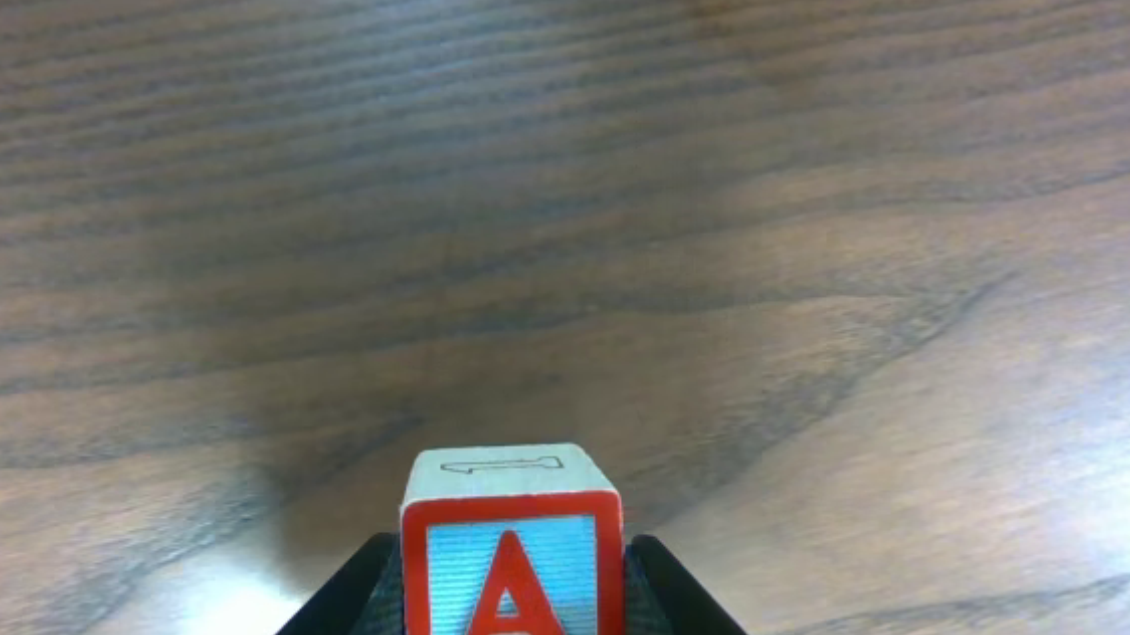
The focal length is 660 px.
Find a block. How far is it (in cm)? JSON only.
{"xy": [511, 507], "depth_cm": 8.2}
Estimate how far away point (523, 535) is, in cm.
8.2
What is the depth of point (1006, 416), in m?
0.124
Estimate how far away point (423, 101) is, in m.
0.113
